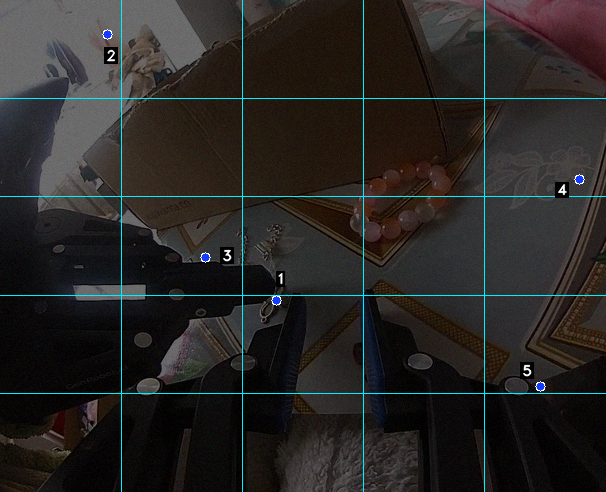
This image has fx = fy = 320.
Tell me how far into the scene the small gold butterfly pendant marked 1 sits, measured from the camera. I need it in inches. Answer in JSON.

{"value_in": 6.4}

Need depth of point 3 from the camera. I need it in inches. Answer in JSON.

{"value_in": 8.9}

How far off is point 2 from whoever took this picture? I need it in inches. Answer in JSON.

{"value_in": 70.1}

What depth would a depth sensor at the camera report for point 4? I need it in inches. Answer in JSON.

{"value_in": 3.6}

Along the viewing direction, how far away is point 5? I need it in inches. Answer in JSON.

{"value_in": 2.8}

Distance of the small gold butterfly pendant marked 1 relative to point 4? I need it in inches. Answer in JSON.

{"value_in": 6.2}

